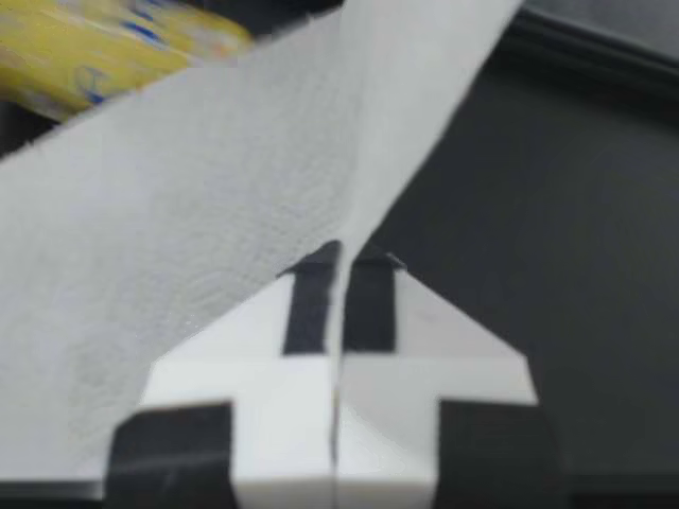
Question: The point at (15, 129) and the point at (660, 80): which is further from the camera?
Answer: point at (660, 80)

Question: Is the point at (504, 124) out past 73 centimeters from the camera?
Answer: no

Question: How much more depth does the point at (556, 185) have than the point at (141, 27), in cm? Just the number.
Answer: 8.5

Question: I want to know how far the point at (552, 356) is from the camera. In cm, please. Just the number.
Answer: 29.1

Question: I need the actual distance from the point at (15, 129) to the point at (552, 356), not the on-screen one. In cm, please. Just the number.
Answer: 25.8

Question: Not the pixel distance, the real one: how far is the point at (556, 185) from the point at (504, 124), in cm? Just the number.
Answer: 5.0

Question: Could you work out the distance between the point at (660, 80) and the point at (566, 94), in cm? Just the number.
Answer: 7.3

